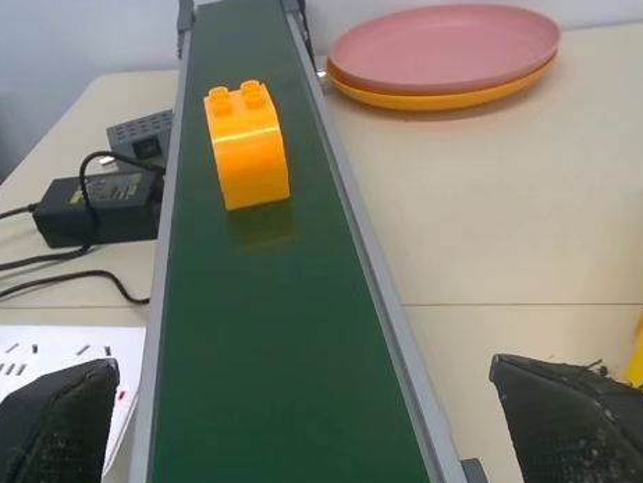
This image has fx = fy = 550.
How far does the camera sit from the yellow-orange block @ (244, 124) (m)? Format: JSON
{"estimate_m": 0.257}
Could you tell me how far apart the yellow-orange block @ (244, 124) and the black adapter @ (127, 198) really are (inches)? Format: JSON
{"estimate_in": 6.0}
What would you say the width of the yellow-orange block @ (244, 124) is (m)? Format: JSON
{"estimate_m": 0.032}
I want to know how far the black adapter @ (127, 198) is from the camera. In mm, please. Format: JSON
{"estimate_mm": 383}
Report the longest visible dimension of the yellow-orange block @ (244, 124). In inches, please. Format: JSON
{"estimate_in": 2.4}
